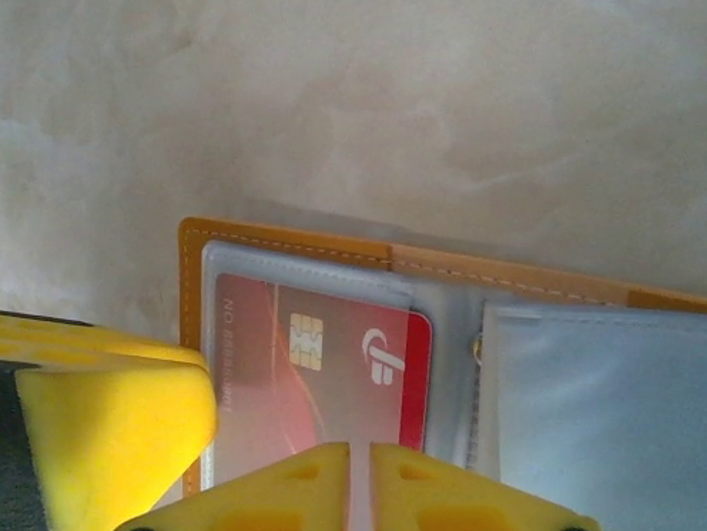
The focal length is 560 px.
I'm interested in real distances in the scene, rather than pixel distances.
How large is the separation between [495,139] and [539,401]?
1.75 inches

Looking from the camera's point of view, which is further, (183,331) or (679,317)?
(183,331)

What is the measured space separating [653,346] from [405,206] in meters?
0.050

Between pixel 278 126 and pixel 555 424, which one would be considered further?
pixel 278 126

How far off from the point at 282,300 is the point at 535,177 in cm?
5.8

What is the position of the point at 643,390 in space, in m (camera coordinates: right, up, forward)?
(0.041, -0.018, 0.079)

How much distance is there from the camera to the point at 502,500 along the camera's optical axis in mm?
71

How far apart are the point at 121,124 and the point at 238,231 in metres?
0.060

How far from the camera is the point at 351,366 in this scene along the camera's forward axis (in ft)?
0.367

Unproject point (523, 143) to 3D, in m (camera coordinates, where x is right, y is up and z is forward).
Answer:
(0.029, 0.021, 0.094)

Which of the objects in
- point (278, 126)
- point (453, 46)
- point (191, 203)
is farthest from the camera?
point (191, 203)

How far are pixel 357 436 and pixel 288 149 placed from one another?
0.064 m

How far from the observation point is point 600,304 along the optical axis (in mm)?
88

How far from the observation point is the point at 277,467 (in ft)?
0.264

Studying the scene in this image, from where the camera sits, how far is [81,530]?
0.292 feet

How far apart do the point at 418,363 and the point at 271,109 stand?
6.7cm

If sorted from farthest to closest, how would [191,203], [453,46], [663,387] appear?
1. [191,203]
2. [453,46]
3. [663,387]

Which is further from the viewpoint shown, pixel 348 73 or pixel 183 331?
pixel 183 331

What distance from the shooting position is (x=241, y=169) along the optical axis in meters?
0.137

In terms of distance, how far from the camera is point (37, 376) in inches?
3.36

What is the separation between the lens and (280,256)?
12.4 cm

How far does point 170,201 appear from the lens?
0.156 m

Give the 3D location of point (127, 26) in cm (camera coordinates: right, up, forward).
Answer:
(-6.5, 6.9, 16.0)
